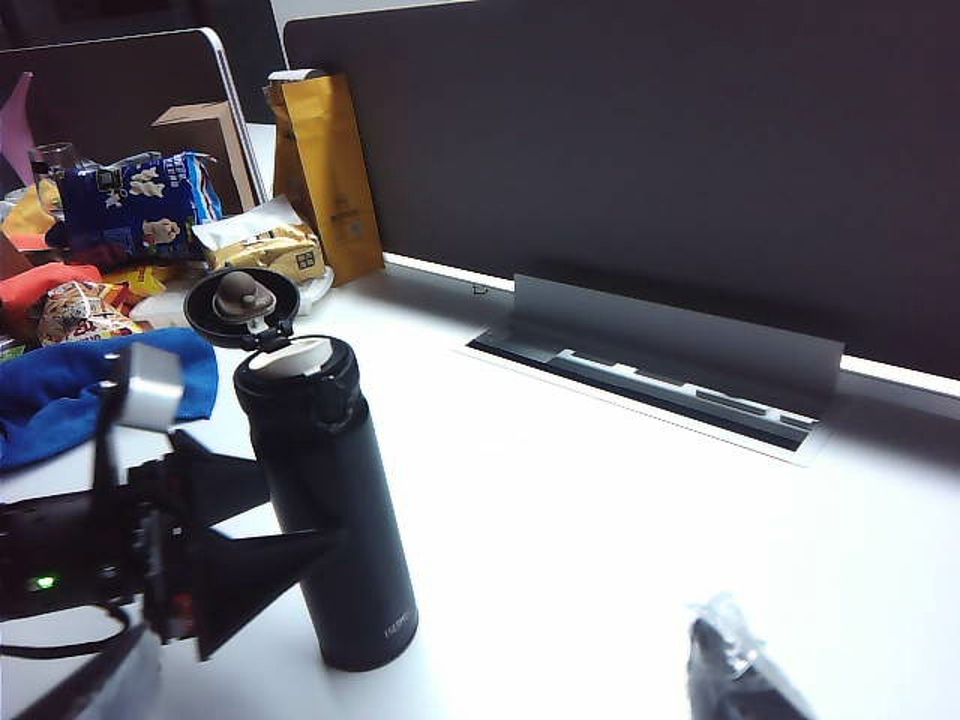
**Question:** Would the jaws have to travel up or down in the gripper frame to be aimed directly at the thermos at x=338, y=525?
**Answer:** down

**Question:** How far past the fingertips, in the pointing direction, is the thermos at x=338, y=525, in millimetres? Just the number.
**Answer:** 196

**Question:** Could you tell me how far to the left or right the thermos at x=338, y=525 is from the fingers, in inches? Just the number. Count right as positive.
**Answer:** -2.9

